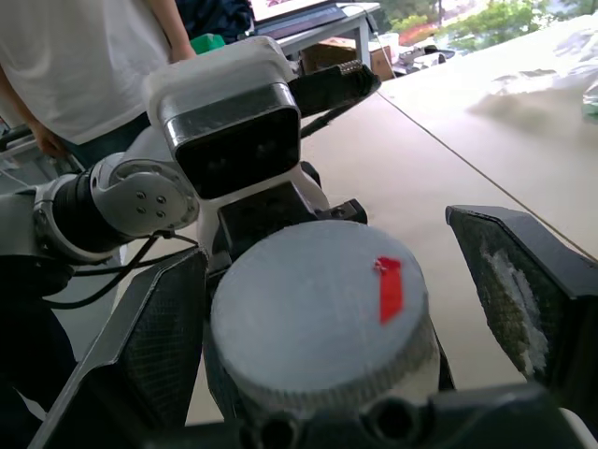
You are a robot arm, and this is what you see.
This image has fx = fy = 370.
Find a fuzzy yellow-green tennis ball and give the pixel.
Not in view
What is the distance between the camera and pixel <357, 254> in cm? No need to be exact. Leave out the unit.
8
